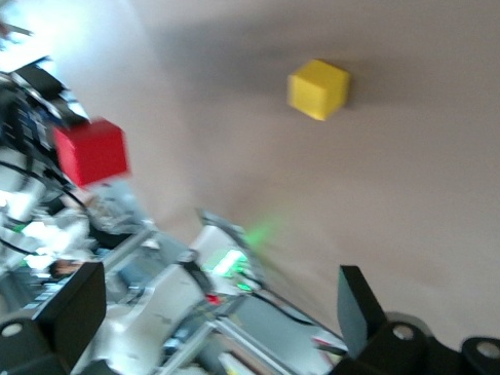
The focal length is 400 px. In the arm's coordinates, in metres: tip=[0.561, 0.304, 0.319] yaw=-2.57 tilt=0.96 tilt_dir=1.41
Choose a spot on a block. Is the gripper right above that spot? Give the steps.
Block: pixel (318, 86)
Going straight down, the gripper lands at: (497, 7)
Offset right in the picture ≈ -0.133 m
Offset up in the picture ≈ -0.131 m
Picture right, in the arm's axes = (cos(yaw), sin(yaw)) = (cos(-2.57), sin(-2.57)) = (-0.841, -0.541)
Picture up, in the arm's axes = (-sin(yaw), cos(yaw)) = (0.541, -0.841)
Move = offset right × picture right + offset up × picture up = -0.133 × (-0.841, -0.541) + (-0.131) × (0.541, -0.841) = (0.041, 0.182) m
New position = tip + move = (0.561, 0.304) + (0.041, 0.182) = (0.602, 0.486) m
Distance to move = √(0.041² + 0.182²) = 0.187 m
Lined up (within 0.02 m)? 0.187 ≥ 0.02, so no
